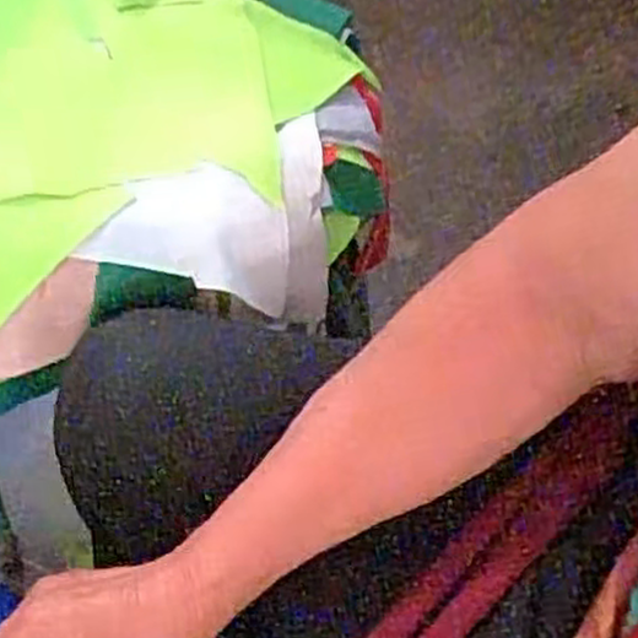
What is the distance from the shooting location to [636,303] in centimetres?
40.9

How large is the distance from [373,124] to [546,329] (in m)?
0.259

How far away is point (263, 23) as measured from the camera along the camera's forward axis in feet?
2.242

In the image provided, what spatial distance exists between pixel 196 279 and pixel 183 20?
20.4 cm

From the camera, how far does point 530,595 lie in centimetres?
40.8

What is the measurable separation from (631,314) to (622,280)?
1.5cm

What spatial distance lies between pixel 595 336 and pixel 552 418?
0.137 feet

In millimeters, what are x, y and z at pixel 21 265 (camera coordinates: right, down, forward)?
(-165, -30, 528)

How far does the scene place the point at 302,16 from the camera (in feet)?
2.329

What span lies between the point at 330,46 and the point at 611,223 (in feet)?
1.128

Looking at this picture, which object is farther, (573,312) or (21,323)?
(21,323)

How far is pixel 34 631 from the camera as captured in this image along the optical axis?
41.2 cm

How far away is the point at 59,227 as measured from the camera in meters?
0.527

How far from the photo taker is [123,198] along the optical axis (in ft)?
1.750

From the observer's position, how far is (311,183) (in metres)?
0.582

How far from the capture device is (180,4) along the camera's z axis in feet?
2.190

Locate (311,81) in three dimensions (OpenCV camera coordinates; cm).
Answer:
(-0.7, -14.8, 63.5)

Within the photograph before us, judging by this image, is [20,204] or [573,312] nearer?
[573,312]

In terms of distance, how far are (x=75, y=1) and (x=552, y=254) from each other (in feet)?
1.342

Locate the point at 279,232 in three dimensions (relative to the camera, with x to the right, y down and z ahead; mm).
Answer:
(-24, -49, 566)
